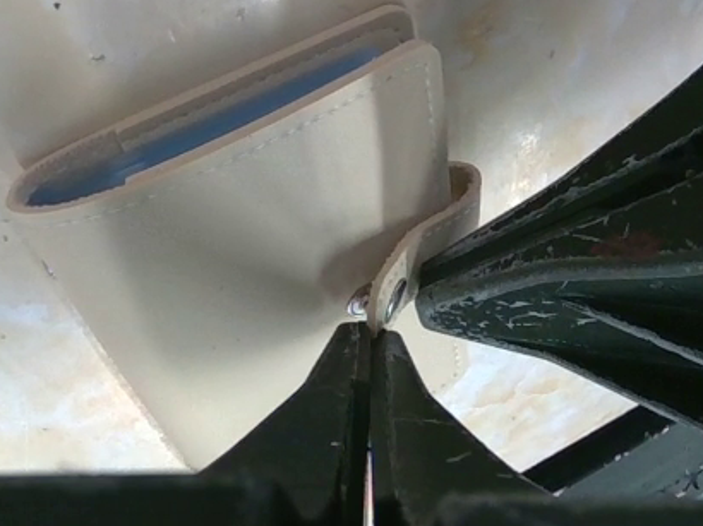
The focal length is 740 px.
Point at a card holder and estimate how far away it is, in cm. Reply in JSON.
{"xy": [211, 220], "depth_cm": 12.5}
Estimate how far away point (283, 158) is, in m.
0.124
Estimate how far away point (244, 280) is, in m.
0.137
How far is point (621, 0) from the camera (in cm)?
16.7
